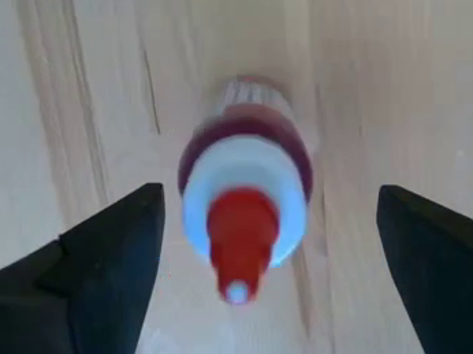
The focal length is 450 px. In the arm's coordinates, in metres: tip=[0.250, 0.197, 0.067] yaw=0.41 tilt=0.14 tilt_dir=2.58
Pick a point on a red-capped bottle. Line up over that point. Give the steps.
Red-capped bottle: pixel (244, 182)
Going straight down, the gripper lands at: (277, 205)
Error right in the image ≈ -0.007 m
Error up in the image ≈ 0.013 m
Image right, in the arm's axes = (cos(yaw), sin(yaw)) = (cos(0.41), sin(0.41)) = (0.917, 0.399)
Image up, in the arm's axes = (-sin(yaw), cos(yaw)) = (-0.399, 0.917)
Move = error right · image right + error up · image up = -0.007 · (0.917, 0.399) + 0.013 · (-0.399, 0.917) = (-0.012, 0.009) m
Target = tip + move = (0.250, 0.197) + (-0.012, 0.009) = (0.238, 0.206) m
Distance to move = √((-0.012)² + 0.009²) = 0.015 m
Lined up to begin with (within 0.02 m)? 0.015 < 0.02, so yes
